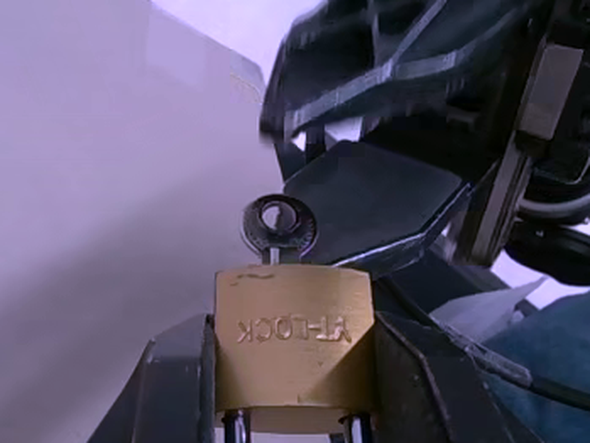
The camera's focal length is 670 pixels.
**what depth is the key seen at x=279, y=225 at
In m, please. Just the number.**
0.117

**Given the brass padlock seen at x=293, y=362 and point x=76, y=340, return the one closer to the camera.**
brass padlock seen at x=293, y=362

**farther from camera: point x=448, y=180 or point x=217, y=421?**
point x=448, y=180

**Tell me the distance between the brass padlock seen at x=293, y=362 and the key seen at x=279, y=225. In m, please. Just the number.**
0.030

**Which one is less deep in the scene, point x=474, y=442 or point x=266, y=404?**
point x=474, y=442

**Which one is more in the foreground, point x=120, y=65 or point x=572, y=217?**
point x=572, y=217

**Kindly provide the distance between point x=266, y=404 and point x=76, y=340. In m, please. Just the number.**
0.203

